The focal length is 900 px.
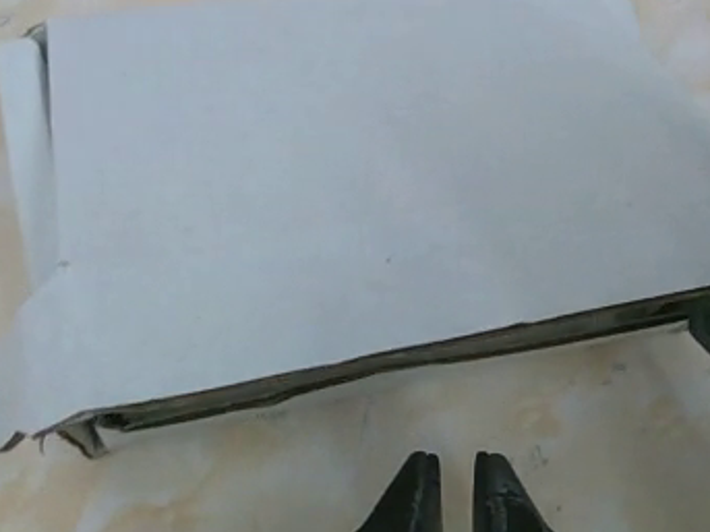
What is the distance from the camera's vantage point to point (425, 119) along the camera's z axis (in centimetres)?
16.0

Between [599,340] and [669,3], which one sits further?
[669,3]

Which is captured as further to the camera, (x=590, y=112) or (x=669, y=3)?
(x=669, y=3)

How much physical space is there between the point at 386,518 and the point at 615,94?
97 millimetres

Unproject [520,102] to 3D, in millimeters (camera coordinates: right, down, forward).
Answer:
(30, -30, 164)

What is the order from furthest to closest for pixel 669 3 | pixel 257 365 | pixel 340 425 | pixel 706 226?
pixel 669 3 → pixel 340 425 → pixel 706 226 → pixel 257 365

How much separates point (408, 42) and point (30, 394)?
3.89 inches

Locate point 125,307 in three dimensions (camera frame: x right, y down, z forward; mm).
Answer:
(-31, 6, 126)

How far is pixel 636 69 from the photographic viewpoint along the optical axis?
17.3cm

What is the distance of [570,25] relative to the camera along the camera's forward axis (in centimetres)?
18.5

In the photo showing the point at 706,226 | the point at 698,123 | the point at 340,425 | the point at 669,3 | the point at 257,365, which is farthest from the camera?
the point at 669,3

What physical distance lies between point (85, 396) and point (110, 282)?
0.063ft

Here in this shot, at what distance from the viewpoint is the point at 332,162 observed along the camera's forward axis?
15.1 cm

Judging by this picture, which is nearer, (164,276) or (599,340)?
(164,276)

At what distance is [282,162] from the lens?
0.151 meters

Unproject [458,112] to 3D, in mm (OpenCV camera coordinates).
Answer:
(19, -27, 161)

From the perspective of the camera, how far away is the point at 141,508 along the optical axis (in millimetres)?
174

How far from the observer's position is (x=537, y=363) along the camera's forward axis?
0.628 ft

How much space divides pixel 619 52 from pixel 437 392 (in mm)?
78

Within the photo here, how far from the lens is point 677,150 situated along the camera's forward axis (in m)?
0.154

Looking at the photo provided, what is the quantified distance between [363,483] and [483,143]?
0.072m

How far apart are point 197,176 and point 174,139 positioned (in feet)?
0.037

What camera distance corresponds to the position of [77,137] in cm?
15.5
